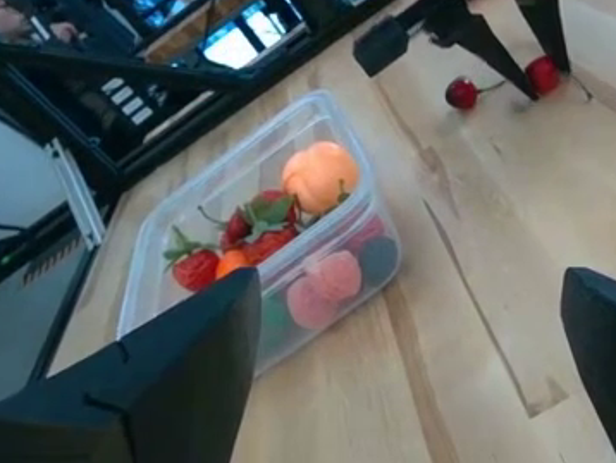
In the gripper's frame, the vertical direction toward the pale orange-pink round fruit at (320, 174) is down.
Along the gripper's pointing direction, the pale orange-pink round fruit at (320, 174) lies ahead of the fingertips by 25.6 cm.
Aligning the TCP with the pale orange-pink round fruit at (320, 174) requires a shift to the left.
